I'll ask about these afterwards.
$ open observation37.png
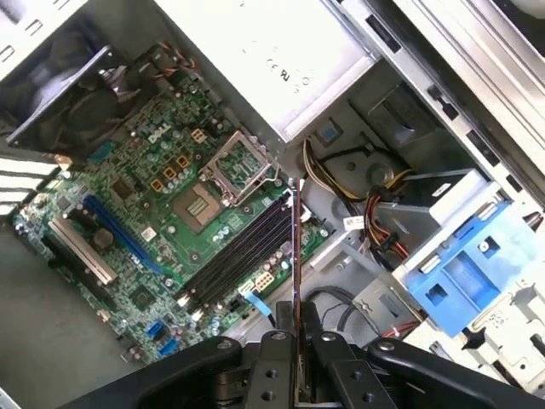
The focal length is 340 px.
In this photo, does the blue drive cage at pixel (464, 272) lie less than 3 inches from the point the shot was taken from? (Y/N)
N
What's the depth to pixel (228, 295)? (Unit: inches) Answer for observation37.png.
14.2
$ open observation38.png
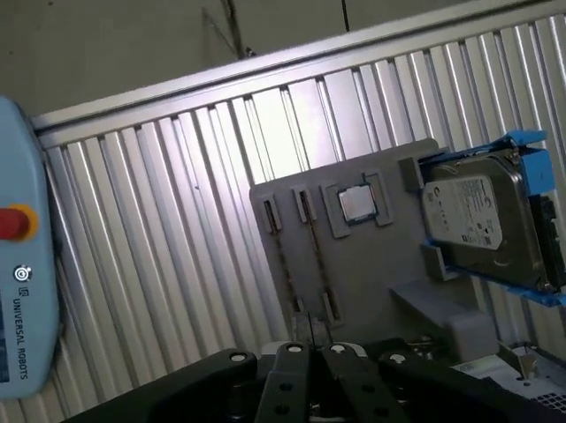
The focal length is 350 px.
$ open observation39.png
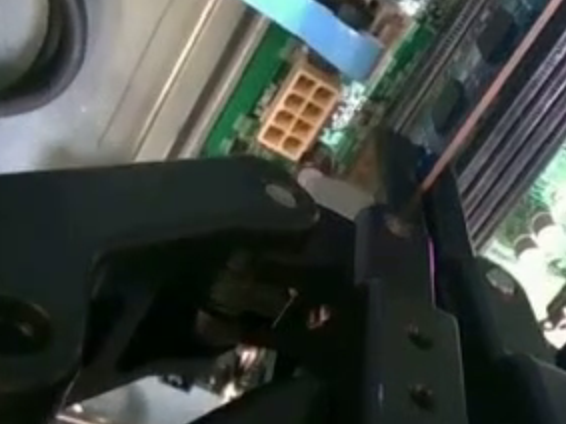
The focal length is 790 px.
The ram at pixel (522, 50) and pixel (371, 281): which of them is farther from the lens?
ram at pixel (522, 50)
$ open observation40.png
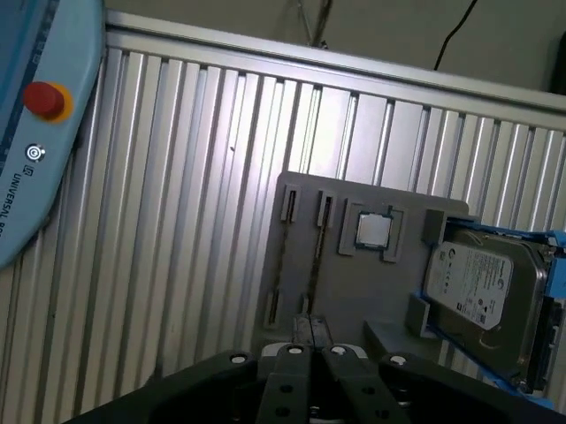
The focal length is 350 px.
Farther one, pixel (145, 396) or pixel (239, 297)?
pixel (239, 297)
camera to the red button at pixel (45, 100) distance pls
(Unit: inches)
11.9
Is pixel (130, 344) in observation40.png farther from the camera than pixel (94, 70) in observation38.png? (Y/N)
N
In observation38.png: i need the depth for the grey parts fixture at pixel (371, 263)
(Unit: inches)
14.5
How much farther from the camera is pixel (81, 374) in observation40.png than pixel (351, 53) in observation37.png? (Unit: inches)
6.5
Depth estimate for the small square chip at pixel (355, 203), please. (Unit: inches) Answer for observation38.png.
13.9
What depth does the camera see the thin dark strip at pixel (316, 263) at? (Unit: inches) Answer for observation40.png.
14.3
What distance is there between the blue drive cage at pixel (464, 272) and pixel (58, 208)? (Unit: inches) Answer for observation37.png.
15.0
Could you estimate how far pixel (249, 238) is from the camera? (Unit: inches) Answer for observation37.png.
13.9
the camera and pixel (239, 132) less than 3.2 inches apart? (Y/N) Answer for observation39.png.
N
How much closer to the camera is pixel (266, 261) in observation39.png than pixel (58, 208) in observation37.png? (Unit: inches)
9.6
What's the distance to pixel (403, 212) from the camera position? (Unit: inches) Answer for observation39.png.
5.1
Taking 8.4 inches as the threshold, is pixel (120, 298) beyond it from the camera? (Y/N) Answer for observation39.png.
N
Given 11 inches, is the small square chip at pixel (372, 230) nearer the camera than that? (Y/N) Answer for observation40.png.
N
